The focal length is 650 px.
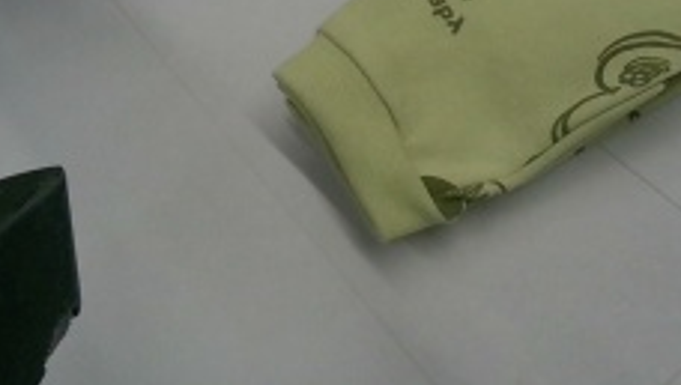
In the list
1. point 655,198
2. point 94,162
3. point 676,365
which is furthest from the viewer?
point 94,162

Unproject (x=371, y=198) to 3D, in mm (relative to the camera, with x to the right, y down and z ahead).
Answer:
(9, 1, 194)

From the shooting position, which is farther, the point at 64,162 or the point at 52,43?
the point at 52,43

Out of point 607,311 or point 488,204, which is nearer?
point 607,311

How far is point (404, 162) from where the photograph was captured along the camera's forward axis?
196 mm

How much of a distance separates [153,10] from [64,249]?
0.215 metres

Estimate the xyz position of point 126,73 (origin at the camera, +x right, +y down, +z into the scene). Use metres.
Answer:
(-0.088, -0.050, 0.265)

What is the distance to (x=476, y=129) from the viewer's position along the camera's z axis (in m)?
0.204

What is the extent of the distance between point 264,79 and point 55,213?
173 millimetres

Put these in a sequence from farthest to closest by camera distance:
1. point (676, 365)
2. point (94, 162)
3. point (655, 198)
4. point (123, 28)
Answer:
1. point (123, 28)
2. point (94, 162)
3. point (655, 198)
4. point (676, 365)

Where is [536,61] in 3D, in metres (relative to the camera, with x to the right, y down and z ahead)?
(0.062, -0.042, 0.206)

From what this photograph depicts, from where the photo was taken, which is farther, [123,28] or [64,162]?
[123,28]

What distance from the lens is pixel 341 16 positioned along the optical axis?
0.693ft

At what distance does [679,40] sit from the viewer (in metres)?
0.193

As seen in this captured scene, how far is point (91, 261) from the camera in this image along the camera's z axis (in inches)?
8.91

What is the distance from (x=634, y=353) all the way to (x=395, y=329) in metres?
0.067

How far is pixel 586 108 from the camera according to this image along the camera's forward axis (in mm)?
194

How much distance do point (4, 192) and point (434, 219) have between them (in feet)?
0.433

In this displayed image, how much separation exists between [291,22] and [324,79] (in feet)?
0.232

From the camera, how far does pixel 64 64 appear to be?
0.274 m

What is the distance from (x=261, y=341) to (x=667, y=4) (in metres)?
0.165

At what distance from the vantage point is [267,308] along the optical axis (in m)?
0.207

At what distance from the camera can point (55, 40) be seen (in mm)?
281
